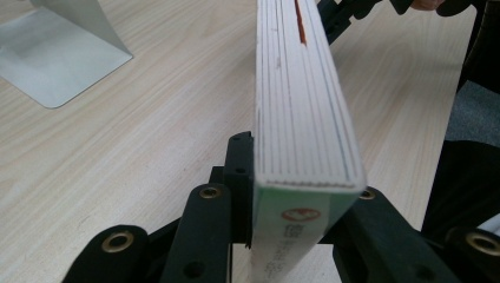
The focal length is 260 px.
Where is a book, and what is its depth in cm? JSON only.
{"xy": [309, 185], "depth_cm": 4.8}
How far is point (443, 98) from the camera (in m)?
0.25
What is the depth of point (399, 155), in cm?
20.4
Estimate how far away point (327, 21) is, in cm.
16.0
